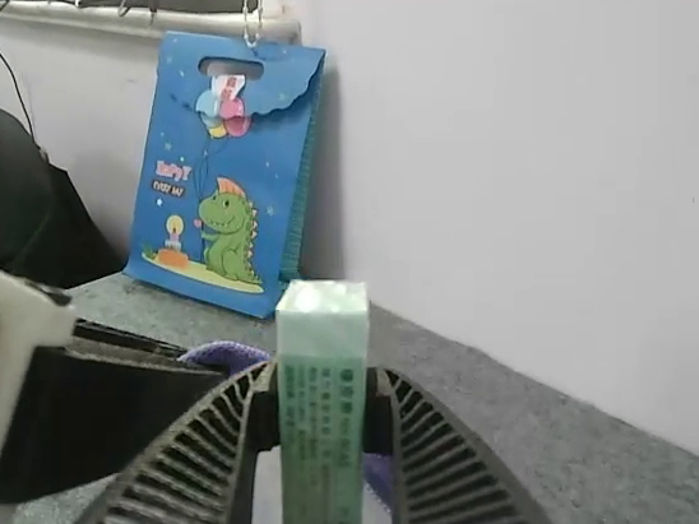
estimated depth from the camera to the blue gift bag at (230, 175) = 575 millimeters
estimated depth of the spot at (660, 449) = 413 millimeters
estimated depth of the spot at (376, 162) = 547 millimeters
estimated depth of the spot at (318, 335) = 117 millimeters
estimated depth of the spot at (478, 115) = 467 millimeters
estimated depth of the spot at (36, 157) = 718 millimeters
